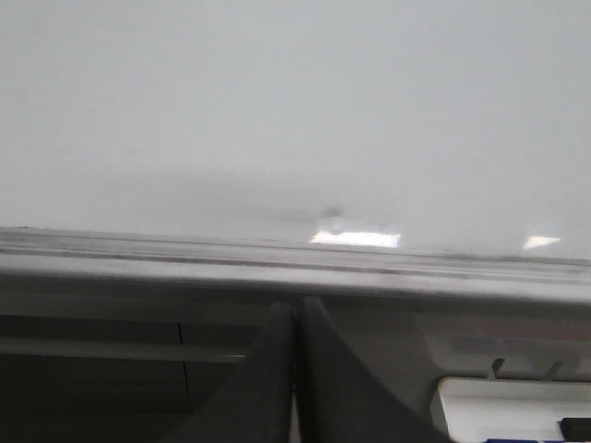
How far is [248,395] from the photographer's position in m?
0.07

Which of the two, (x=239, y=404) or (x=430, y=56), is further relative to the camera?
(x=430, y=56)

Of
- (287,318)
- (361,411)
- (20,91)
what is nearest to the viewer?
(361,411)

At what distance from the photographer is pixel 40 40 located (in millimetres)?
196

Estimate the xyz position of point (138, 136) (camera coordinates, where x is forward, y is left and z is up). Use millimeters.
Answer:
(199, 70, 33)

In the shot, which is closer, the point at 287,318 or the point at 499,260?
the point at 287,318

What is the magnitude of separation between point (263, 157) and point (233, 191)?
0.02m

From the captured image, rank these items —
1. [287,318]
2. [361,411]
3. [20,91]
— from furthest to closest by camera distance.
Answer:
[20,91] > [287,318] > [361,411]

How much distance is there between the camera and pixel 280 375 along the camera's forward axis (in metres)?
0.08

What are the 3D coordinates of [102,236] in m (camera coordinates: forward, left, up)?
(0.195, 0.084, -0.011)

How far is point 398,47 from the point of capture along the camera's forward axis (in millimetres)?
207

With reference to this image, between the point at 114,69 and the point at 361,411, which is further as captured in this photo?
the point at 114,69

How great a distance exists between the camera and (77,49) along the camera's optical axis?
7.78 inches

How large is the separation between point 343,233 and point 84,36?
0.14 m

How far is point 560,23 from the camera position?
0.21 m

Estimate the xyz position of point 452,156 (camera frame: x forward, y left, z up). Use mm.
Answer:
(207, -70, 25)

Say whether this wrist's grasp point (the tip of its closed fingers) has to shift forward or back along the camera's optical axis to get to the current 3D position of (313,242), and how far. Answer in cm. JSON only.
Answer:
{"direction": "forward", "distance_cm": 8.5}

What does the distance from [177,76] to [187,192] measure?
5.2cm

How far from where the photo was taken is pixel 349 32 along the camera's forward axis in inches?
8.06

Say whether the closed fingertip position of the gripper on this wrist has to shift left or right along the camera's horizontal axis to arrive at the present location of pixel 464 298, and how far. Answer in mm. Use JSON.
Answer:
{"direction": "right", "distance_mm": 69}

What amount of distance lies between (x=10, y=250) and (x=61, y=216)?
0.02 m

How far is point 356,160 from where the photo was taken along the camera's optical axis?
205 mm

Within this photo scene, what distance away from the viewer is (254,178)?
20.2 cm

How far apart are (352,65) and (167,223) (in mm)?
109

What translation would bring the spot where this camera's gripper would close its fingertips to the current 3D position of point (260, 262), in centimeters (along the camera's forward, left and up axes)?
(7.6, 1.7, 1.0)

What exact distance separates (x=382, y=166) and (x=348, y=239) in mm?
37

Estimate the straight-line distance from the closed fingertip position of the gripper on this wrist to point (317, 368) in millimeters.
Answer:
36
